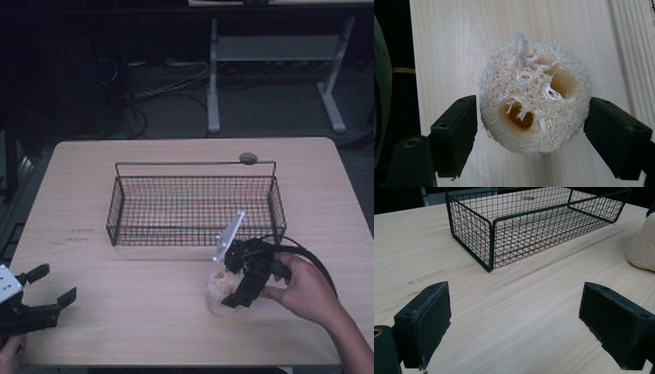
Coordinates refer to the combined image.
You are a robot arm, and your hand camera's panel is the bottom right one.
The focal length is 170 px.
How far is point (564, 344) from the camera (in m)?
0.175
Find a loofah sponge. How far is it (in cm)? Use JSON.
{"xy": [649, 245], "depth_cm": 26.2}
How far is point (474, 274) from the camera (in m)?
0.260
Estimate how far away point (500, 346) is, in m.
0.173
